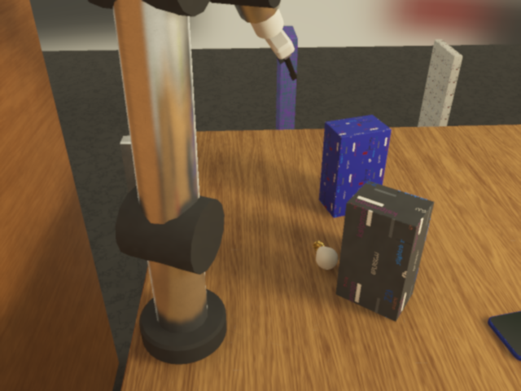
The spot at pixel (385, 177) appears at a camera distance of 105 cm.
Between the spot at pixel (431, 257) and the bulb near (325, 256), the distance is 19 cm.
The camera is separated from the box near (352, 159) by 86 cm.
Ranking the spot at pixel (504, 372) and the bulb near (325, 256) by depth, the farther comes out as the bulb near (325, 256).
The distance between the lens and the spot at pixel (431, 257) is 83 cm.
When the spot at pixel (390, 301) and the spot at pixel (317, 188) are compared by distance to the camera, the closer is the spot at pixel (390, 301).
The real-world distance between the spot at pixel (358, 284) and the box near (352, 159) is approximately 24 cm.
